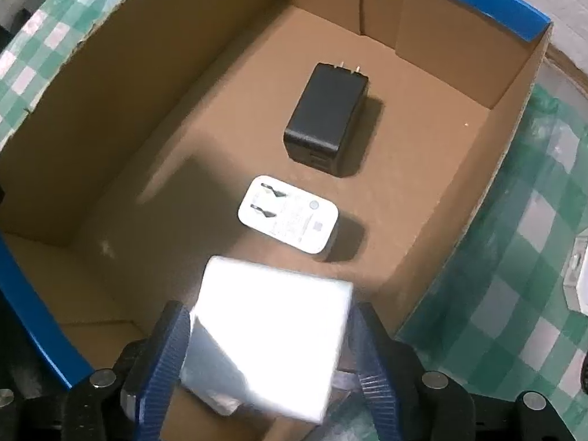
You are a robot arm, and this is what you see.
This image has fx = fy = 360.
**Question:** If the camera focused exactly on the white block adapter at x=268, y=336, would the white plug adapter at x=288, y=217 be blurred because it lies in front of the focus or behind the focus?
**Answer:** Behind the focus.

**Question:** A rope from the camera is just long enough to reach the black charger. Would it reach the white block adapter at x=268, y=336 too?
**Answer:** Yes.

